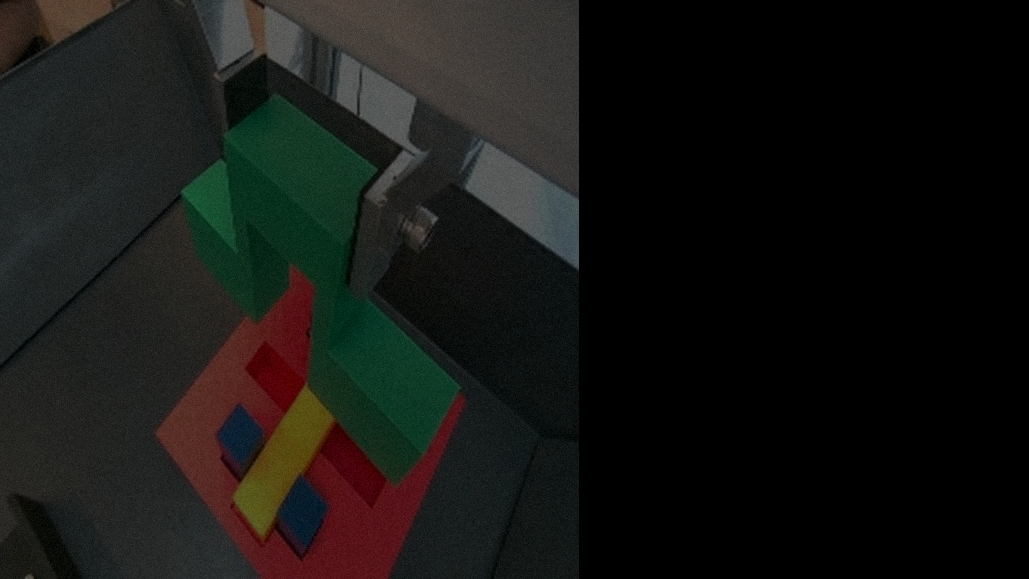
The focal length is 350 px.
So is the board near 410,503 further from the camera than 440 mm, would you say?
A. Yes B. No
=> B
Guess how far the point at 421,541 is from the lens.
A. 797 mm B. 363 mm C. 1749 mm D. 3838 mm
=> B
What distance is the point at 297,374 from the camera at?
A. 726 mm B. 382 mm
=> B
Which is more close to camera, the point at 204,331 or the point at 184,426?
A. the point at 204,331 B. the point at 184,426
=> B
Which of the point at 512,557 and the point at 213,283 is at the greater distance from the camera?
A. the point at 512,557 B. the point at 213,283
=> B
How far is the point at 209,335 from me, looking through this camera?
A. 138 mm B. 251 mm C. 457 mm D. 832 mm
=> C
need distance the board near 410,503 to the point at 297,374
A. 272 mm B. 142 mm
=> B
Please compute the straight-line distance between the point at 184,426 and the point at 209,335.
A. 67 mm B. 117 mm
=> B
